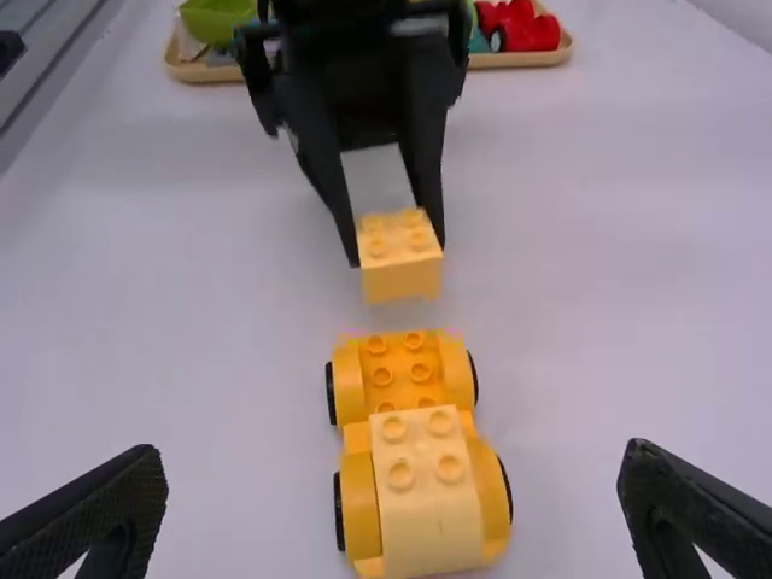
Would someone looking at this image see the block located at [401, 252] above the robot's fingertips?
yes
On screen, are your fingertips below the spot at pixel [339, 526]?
no
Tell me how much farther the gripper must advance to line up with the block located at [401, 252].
10.4 cm
